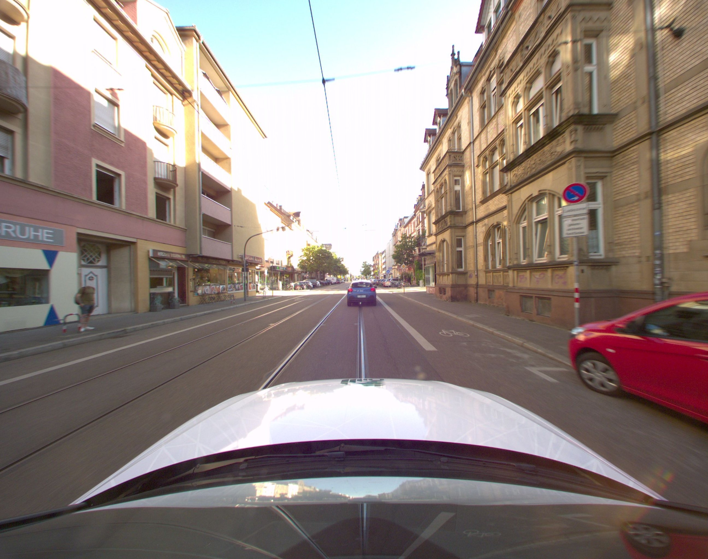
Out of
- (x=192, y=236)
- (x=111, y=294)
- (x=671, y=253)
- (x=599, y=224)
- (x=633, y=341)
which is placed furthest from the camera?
(x=192, y=236)

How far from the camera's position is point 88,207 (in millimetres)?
10959

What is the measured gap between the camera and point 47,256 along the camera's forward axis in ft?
31.1

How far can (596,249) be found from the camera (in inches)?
283

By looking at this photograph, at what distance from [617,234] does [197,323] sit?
13891 millimetres

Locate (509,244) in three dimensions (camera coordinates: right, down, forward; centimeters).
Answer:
(564, -124, 991)

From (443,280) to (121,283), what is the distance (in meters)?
18.1

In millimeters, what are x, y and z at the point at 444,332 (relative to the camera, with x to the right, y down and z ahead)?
(2410, 1531, 7491)

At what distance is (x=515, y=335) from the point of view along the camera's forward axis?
6.80 metres

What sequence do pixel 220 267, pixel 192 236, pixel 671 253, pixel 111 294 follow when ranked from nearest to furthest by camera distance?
1. pixel 671 253
2. pixel 111 294
3. pixel 192 236
4. pixel 220 267

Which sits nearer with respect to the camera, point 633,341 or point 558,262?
point 633,341

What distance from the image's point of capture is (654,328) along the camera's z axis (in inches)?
123

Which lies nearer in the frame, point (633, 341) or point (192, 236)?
point (633, 341)

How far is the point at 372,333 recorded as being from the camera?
752cm

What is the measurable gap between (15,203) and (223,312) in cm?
820

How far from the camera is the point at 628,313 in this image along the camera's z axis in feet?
10.6

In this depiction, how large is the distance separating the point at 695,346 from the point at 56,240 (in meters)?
16.2

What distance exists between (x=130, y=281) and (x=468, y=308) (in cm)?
1659

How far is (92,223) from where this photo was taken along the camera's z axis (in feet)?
36.4

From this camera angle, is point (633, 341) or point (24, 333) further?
point (24, 333)

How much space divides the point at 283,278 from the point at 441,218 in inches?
1931

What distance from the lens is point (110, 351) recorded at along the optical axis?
6224mm

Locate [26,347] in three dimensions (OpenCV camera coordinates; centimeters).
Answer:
(-842, 175, 670)
